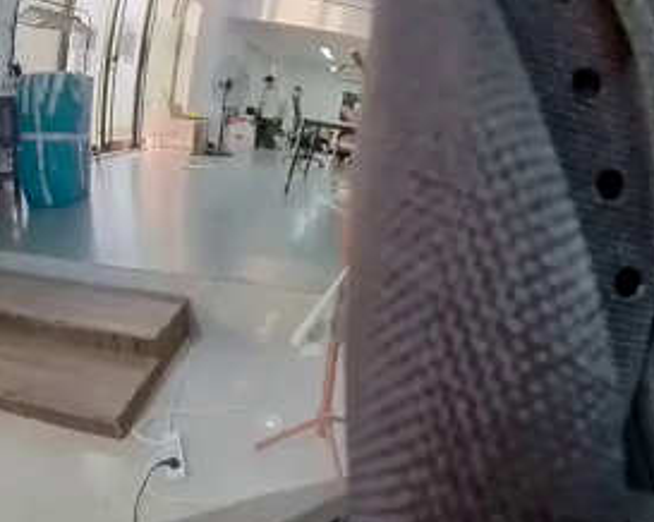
1. the depth at the surface at 327,278? Report lengths in cm. Digits only.
185
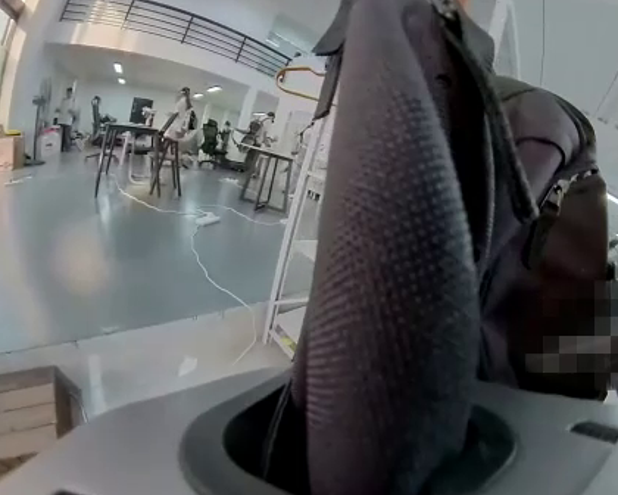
2. the depth at the surface at 193,327? Report lengths in cm. Digits only.
97
